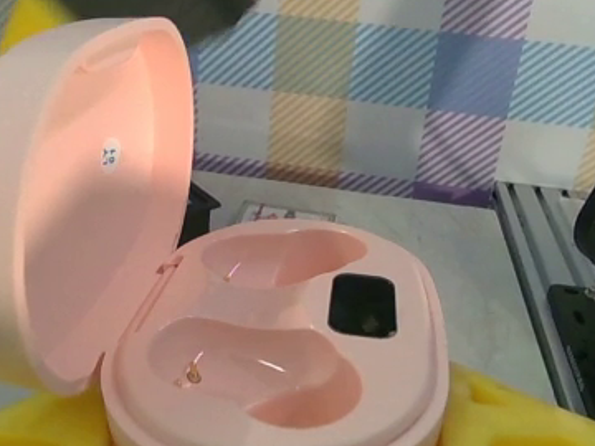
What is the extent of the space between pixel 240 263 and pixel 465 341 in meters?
0.43

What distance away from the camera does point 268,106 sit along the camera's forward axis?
74.6 centimetres

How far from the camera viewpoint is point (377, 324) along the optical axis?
0.08m

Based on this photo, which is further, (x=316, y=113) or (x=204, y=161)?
(x=204, y=161)

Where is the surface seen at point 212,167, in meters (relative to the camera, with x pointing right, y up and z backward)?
(-0.105, 0.069, -0.791)

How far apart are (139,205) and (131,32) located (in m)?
0.03

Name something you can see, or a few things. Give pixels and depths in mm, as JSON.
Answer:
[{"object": "pink charging case", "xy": [250, 375], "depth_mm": 74}]

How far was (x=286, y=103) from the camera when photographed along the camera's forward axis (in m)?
0.74

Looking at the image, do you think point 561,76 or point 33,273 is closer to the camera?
point 33,273

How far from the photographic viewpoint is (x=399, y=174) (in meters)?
0.76

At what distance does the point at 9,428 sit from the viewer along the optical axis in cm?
6.9

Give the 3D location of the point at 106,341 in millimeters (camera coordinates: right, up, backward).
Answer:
(-24, -14, -81)

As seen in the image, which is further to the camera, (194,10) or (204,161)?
(204,161)

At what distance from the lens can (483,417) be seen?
0.240ft

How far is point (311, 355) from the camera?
75 mm

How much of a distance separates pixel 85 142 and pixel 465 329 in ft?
1.51

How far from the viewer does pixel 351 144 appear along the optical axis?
0.75m
